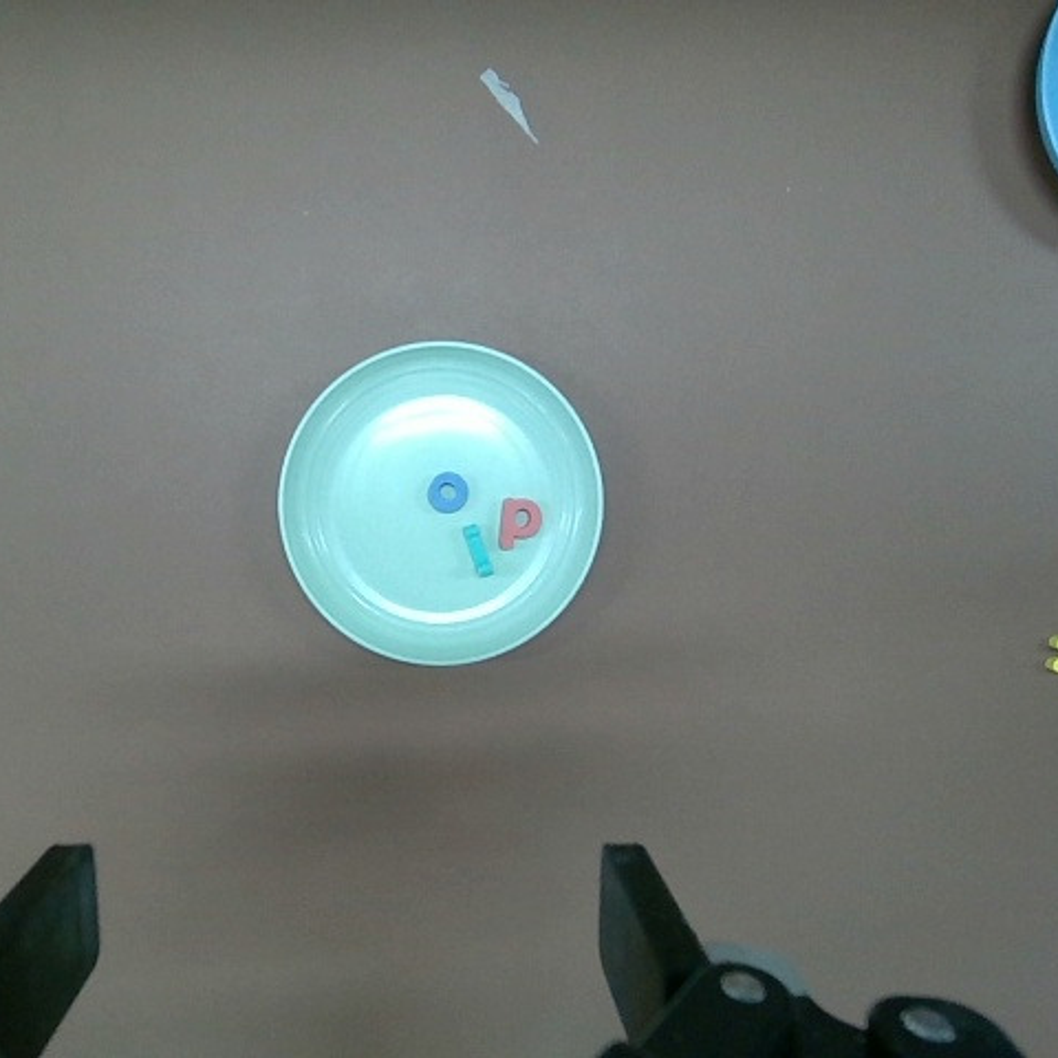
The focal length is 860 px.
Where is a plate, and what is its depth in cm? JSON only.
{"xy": [439, 497], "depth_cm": 53.8}
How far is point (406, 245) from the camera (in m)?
0.53
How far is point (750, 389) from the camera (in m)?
0.54
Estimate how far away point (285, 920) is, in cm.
56.8
